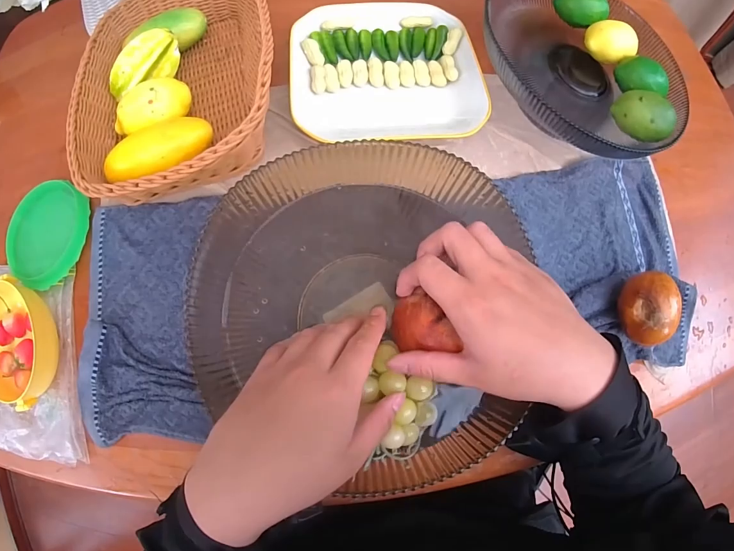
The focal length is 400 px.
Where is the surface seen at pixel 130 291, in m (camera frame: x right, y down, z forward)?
(-0.232, 0.021, 0.340)

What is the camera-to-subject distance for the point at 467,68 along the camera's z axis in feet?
1.214

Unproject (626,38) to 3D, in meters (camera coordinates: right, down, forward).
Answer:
(0.288, -0.252, 0.306)

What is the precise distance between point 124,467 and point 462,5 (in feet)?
2.256

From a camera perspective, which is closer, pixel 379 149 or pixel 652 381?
pixel 379 149

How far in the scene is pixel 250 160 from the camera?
35.2 centimetres

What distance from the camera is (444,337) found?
26.9cm

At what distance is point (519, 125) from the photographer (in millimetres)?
394

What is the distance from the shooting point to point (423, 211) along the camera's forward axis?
1.214 ft

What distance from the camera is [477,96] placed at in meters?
0.361

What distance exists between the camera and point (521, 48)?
355mm

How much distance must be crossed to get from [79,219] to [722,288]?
79.0cm

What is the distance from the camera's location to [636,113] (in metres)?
0.293

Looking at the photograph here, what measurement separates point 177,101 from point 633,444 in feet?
1.638

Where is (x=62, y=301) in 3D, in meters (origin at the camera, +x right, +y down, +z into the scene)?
(-0.321, 0.037, 0.328)

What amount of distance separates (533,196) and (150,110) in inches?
15.52

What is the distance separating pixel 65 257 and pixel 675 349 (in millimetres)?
679

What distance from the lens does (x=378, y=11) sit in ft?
1.269

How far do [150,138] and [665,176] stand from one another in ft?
1.928
